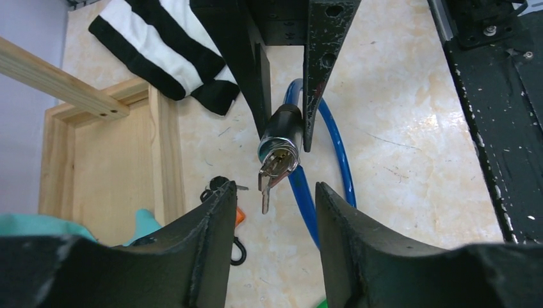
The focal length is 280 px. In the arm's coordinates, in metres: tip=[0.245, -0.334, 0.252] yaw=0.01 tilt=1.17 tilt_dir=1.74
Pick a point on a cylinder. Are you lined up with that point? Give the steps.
Cylinder: pixel (282, 131)
Going straight down, the gripper lands at: (276, 189)
Gap right in the image: about 0.001 m
Gap up in the image: about 0.035 m
Image right, in the arm's axes = (cos(yaw), sin(yaw)) = (cos(0.01), sin(0.01)) = (1.000, 0.010)
Image up, in the arm's axes = (-sin(yaw), cos(yaw)) = (-0.010, 1.000)
Move = gap right * image right + gap up * image up = 0.001 * (1.000, 0.010) + 0.035 * (-0.010, 1.000) = (0.001, 0.035) m
New position = tip + move = (0.245, -0.334) + (0.001, 0.035) = (0.246, -0.299) m
Length of the move = sqrt(0.001^2 + 0.035^2) = 0.035 m
Lined up (within 0.02 m)? 0.035 >= 0.02, so no
